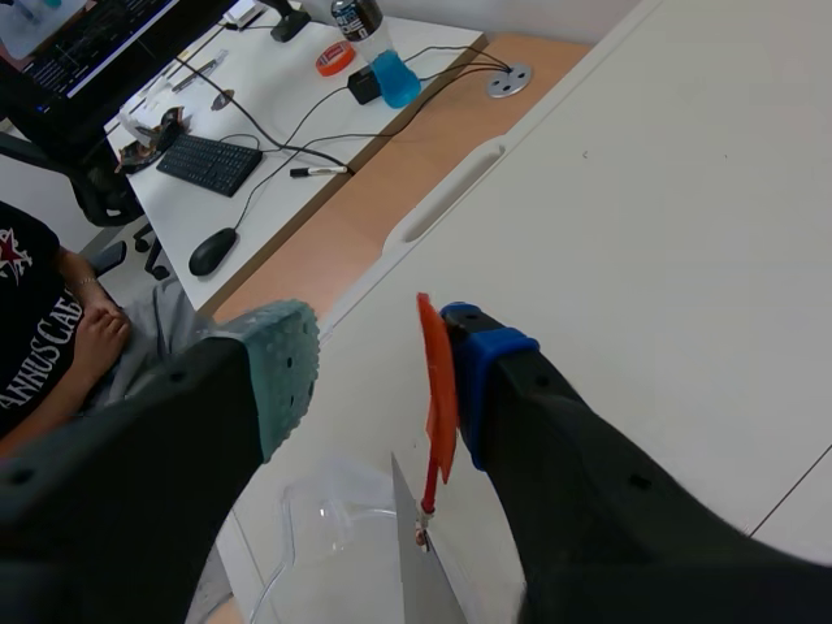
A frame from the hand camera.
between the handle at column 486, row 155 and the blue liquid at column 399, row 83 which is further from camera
blue liquid
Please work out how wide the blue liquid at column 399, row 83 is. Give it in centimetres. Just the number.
5.7
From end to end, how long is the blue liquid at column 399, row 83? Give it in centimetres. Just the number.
8.6
